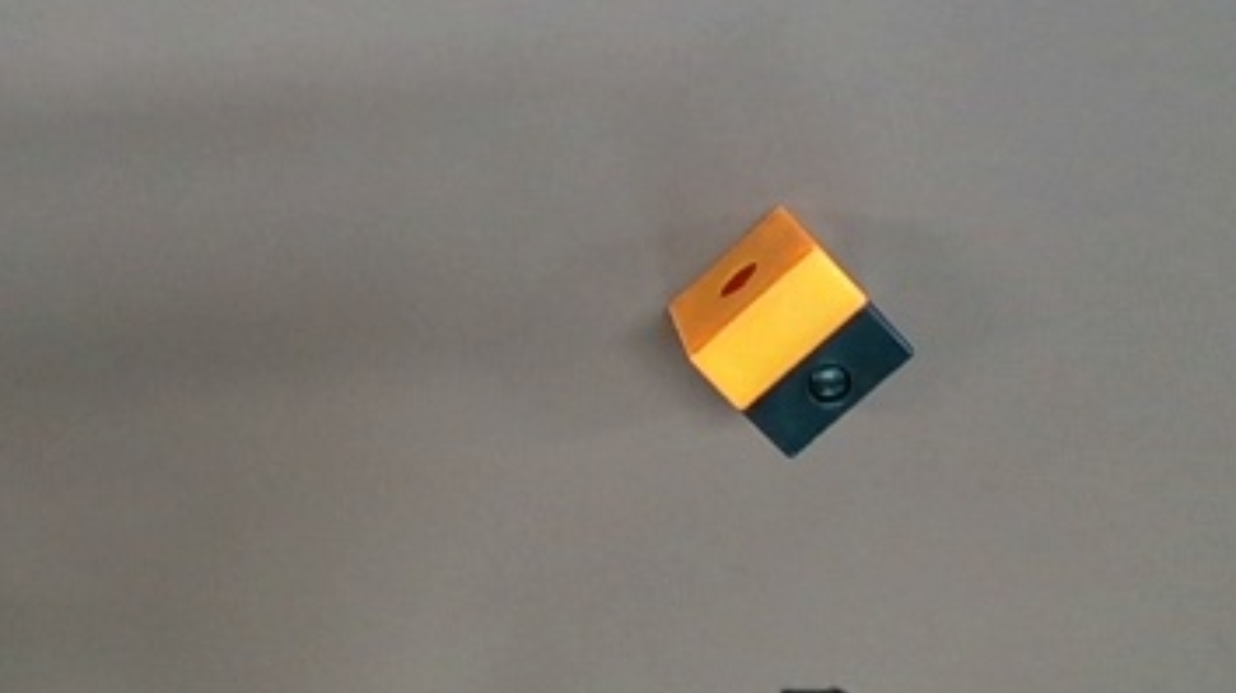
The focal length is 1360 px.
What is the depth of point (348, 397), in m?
0.656
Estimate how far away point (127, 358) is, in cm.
65.2
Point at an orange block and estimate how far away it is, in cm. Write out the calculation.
Position in the image: (779, 292)
Edges: (697, 367), (824, 253)
Size in pixels = √((824 - 697)² + (367 - 253)²) = 171 px
Physical size ≈ 7.1 cm
Depth = focal length × physical size / size in pixels = 1360 × 7.1 / 171 = 56.5 cm
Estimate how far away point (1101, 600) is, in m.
0.677
